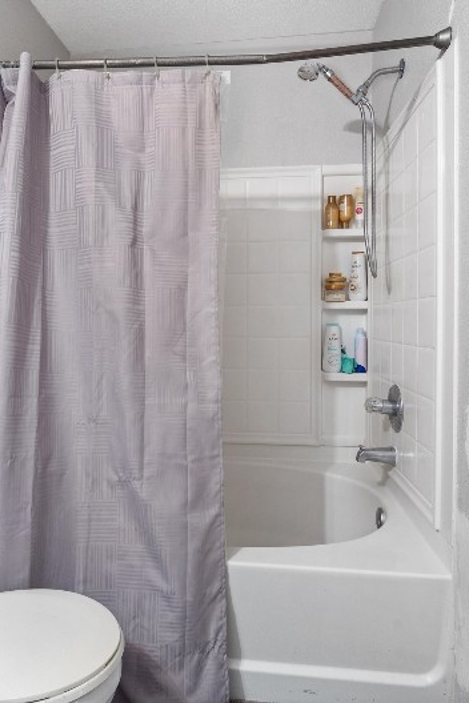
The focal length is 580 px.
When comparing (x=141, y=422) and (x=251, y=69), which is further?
(x=251, y=69)

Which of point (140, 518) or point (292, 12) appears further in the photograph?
point (292, 12)

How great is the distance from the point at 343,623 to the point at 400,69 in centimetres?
182

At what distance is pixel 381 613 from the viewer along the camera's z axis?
1.69 m

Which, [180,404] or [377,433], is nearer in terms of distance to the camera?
[180,404]

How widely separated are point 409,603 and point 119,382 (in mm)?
1019

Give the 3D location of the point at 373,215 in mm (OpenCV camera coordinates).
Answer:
(532, -527, 2223)

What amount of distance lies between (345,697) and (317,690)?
8 centimetres

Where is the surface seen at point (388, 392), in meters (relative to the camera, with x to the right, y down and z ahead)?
(0.60, 0.16, 2.32)

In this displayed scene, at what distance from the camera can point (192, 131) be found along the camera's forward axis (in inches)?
63.9

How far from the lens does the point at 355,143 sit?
106 inches

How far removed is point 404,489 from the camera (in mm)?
2083

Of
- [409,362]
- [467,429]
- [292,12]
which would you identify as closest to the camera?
[467,429]

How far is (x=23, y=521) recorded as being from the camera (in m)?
1.62

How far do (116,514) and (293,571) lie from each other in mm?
534

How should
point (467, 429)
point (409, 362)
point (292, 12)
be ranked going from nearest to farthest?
point (467, 429)
point (409, 362)
point (292, 12)

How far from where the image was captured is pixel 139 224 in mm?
1659

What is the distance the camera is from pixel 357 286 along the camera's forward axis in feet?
8.88

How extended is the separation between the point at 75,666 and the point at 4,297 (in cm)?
93

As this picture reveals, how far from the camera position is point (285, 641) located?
1736 mm

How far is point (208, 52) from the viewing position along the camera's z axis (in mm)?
2720

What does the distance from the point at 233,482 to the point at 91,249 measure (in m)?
1.42

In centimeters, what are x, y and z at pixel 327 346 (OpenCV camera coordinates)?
(43, -3, 273)
